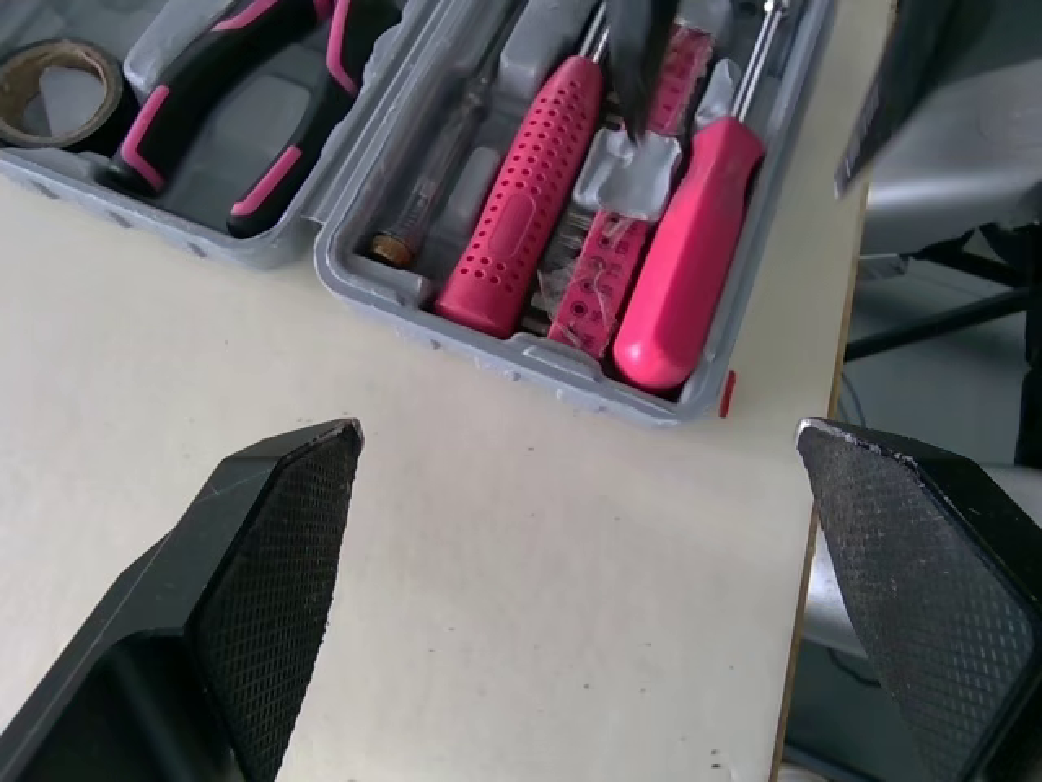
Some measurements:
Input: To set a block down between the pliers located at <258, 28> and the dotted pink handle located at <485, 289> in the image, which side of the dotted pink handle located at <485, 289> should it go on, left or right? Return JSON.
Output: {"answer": "left"}
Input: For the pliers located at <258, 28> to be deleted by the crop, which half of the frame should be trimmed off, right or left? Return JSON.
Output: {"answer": "left"}
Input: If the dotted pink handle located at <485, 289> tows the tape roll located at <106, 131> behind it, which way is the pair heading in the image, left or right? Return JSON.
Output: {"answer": "right"}
